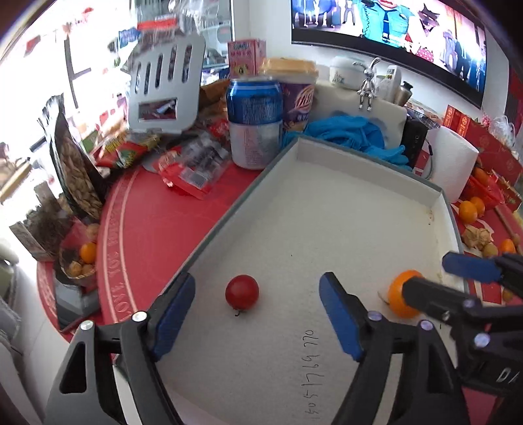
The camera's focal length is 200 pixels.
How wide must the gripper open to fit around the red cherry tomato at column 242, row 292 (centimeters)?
2 cm
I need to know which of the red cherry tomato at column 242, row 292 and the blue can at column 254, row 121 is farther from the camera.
the blue can
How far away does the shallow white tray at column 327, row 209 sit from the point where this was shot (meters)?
0.19 m
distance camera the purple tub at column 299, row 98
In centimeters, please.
21 cm
